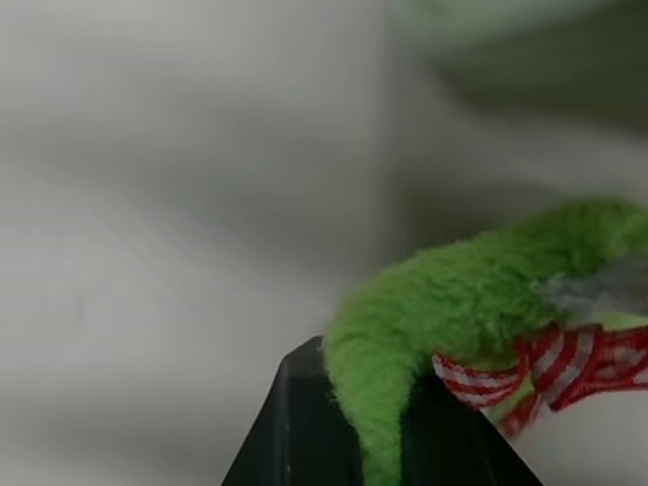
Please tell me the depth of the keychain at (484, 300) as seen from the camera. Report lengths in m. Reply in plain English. Measured from the camera, the keychain at (484, 300) is 0.081 m away.
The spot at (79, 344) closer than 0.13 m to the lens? Yep
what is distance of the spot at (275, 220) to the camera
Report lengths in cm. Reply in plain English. The spot at (275, 220) is at a depth of 10.8 cm.
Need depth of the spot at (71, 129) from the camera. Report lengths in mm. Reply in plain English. The depth of the spot at (71, 129) is 100 mm.
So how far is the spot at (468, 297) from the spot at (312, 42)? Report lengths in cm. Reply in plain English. The distance from the spot at (468, 297) to the spot at (312, 42) is 5.1 cm.
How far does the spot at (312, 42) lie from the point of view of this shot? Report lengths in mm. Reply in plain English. The depth of the spot at (312, 42) is 108 mm.
